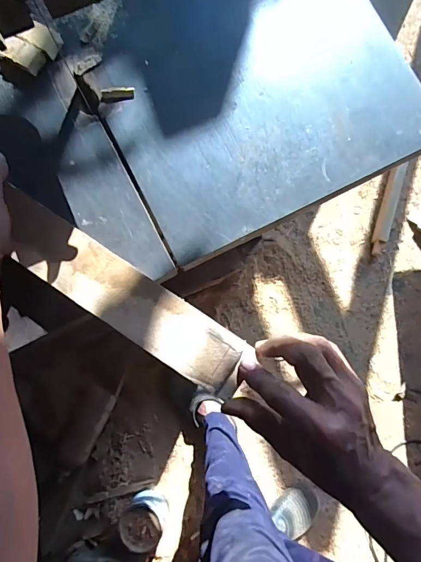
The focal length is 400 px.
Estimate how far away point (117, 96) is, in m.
0.387
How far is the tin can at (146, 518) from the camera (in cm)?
103.2
